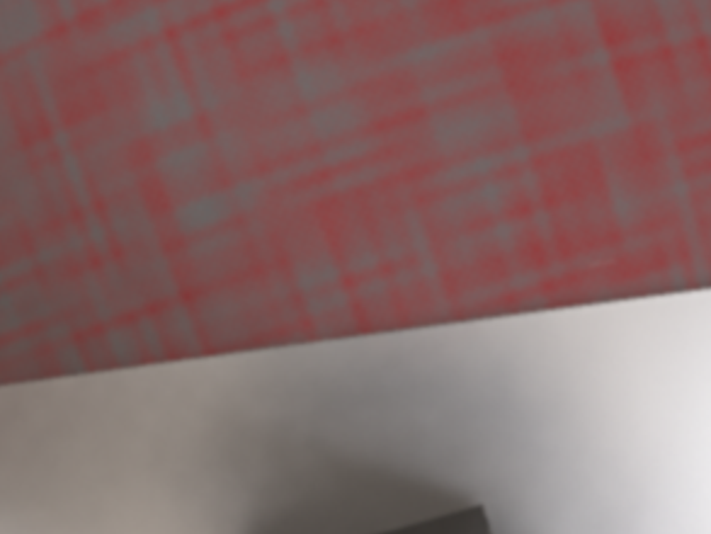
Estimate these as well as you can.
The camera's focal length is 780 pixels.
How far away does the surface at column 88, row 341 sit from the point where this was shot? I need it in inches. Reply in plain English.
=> From the viewpoint of this photo, the surface at column 88, row 341 is 4.8 in away.
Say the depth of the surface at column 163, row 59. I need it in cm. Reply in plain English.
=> The distance between the lens and the surface at column 163, row 59 is 11.4 cm.
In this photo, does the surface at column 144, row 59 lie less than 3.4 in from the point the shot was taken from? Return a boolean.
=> false
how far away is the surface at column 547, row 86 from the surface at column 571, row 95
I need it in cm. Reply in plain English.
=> The Euclidean distance from the surface at column 571, row 95 to the surface at column 547, row 86 measures 0.4 cm.
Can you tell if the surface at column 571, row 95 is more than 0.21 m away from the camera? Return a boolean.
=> false
